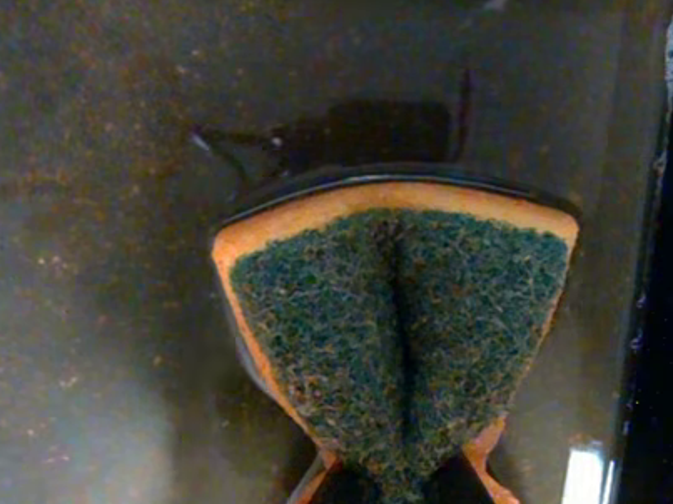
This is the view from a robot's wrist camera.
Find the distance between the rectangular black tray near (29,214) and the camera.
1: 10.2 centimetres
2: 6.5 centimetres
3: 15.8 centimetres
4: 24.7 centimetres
1
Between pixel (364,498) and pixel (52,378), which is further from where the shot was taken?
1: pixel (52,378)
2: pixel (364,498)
1
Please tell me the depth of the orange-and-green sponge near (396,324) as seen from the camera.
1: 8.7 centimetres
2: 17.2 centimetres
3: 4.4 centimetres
1
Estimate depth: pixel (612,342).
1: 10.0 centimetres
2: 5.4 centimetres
1
